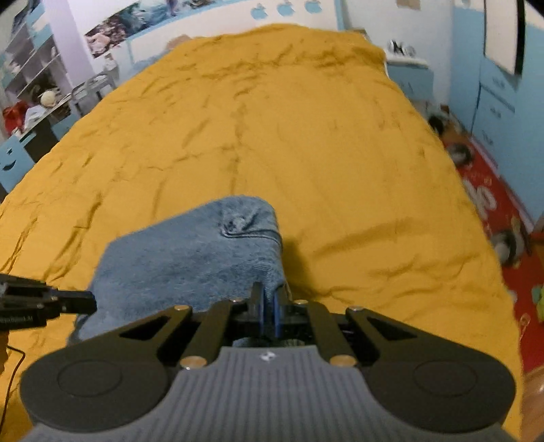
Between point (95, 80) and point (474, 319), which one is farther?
point (95, 80)

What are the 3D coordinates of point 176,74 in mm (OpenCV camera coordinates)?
(-521, -829, 1089)

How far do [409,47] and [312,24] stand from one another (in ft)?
2.215

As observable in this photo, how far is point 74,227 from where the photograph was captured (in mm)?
449

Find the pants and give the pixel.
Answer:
[190,258]

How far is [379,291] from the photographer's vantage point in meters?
0.251

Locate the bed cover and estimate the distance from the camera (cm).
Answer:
(272, 136), 50.8 cm

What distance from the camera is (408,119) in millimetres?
483

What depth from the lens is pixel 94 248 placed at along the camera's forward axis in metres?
0.392

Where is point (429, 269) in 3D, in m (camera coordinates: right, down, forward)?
(0.179, 0.045, 0.249)

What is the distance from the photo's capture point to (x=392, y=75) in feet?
3.621

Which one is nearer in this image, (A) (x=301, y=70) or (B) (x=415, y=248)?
(B) (x=415, y=248)

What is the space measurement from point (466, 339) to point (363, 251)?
0.162 meters

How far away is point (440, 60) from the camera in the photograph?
1269 mm

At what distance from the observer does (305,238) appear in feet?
1.041

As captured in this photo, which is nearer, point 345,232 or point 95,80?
point 345,232

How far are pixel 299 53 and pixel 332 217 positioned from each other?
0.960 metres

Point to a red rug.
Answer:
(493, 204)

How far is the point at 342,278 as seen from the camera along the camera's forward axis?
27.2 cm

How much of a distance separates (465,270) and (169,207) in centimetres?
45.8
